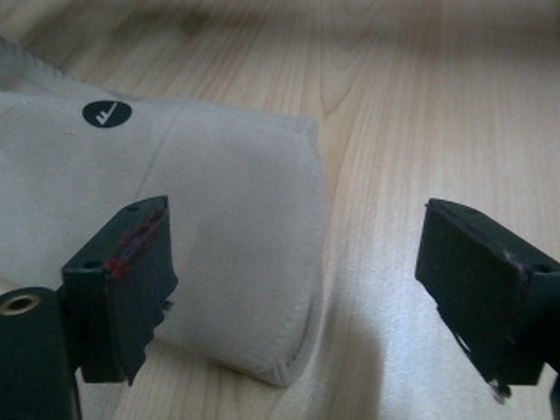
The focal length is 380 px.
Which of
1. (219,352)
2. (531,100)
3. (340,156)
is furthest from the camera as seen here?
(531,100)

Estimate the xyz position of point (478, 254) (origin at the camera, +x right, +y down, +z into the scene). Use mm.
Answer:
(40, 9, 79)

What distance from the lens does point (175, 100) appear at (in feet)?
0.529

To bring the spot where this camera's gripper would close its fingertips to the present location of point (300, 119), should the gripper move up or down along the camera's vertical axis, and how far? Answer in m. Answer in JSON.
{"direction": "up", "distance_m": 0.046}

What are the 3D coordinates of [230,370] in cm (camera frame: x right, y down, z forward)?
(-1.5, 4.8, 11.4)

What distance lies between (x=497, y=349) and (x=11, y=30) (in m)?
0.242

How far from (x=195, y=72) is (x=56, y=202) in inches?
3.69

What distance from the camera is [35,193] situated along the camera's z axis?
11.4 centimetres

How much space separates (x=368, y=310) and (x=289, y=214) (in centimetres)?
4.1

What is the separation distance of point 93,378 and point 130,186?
0.212 feet

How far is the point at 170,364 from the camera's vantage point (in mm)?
113

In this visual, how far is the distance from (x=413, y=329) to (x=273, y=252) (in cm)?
5.1

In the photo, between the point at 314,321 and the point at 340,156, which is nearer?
the point at 314,321

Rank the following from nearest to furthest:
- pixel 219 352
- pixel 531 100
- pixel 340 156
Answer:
pixel 219 352
pixel 340 156
pixel 531 100

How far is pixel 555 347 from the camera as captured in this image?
70 mm

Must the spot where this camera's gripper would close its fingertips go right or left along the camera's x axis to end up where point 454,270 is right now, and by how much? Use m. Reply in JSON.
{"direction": "right", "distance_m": 0.035}

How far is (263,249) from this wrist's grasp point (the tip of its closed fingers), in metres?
0.015

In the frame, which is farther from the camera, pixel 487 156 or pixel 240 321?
pixel 487 156

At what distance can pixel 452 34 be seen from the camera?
20.2cm

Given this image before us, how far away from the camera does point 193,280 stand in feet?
0.336

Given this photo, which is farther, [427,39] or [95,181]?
[427,39]

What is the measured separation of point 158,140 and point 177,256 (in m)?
0.045

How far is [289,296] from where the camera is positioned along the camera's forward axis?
12.0 cm

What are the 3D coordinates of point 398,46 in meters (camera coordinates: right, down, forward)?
(0.059, -0.083, 0.194)

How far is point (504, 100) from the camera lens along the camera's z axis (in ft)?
0.586

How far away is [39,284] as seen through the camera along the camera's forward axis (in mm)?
103

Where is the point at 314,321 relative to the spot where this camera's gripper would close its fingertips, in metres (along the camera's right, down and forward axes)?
(0.007, 0.028, 0.008)
